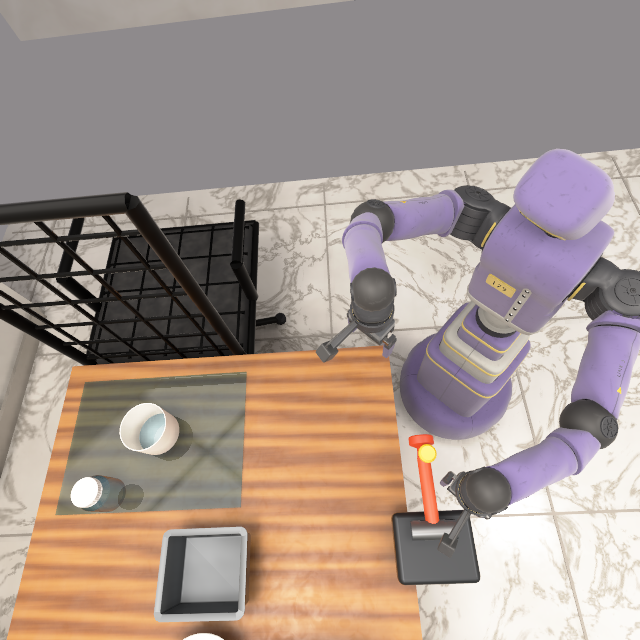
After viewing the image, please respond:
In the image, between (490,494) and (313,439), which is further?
(313,439)

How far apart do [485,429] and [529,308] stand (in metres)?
0.843

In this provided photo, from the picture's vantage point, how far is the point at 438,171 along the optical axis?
2343mm

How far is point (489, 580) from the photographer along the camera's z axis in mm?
1481

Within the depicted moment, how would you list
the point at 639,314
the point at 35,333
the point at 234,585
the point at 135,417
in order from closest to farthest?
1. the point at 639,314
2. the point at 234,585
3. the point at 135,417
4. the point at 35,333

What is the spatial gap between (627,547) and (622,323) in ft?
4.200

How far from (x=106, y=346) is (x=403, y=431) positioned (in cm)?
119.7

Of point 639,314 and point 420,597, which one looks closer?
point 639,314

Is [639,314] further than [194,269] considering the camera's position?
No

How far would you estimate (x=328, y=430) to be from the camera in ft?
3.331

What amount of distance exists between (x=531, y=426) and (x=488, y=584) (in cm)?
61.5

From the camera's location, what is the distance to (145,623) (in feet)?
2.866

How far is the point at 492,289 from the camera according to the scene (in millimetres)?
928

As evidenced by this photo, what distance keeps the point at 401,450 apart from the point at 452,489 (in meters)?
1.025

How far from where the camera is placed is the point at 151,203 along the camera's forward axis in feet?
7.989

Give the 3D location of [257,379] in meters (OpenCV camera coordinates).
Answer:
(-0.165, 0.157, 1.090)

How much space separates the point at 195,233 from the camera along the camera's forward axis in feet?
5.324

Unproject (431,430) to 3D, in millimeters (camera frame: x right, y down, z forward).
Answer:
(445, 441, 1644)

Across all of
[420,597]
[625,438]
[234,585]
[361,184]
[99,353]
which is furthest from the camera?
[361,184]

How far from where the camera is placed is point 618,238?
204.7 centimetres

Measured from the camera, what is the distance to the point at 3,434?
6.015 feet

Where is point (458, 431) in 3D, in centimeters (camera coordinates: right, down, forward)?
(52.5, 42.3, 156.2)

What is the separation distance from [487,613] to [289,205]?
204.4 centimetres
